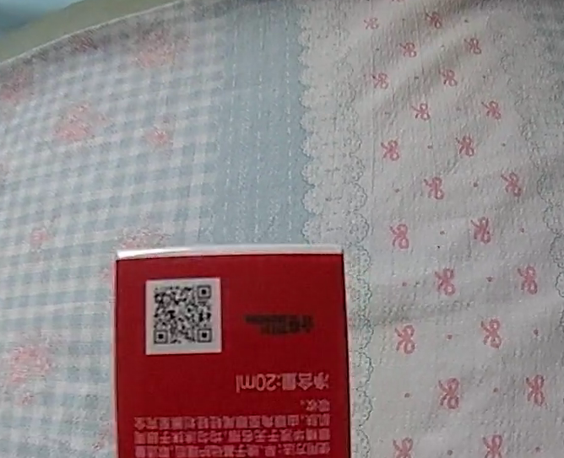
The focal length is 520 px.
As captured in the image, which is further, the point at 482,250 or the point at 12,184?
the point at 12,184

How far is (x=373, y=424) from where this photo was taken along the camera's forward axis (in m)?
0.254

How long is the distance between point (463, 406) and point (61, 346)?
25.7 centimetres

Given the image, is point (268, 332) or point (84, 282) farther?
point (84, 282)

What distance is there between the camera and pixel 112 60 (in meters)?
0.438

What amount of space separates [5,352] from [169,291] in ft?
1.059

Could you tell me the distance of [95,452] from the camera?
0.283 metres

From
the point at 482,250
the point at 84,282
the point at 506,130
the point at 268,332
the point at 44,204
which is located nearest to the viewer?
the point at 268,332

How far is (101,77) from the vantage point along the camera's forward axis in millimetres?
433

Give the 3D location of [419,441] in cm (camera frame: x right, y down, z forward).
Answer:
(7.3, 10.5, 24.4)

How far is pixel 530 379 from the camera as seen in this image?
0.793 ft

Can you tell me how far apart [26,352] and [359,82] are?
0.989ft

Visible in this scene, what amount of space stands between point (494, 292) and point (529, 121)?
126mm

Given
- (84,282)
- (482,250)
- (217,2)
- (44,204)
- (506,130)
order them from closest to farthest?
1. (482,250)
2. (506,130)
3. (84,282)
4. (44,204)
5. (217,2)

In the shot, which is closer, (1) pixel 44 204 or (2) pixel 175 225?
(2) pixel 175 225

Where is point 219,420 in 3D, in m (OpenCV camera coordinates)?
(-0.009, 0.029, 0.075)

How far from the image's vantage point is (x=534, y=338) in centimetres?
25.0

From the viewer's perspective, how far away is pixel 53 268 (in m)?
0.353

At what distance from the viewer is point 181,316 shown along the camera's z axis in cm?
7.8

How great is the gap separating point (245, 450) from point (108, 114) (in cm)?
38.4

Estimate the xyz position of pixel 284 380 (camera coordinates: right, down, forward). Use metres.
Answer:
(0.001, 0.023, 0.077)

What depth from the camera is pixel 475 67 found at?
34.0 centimetres

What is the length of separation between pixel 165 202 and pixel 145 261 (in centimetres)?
27.8
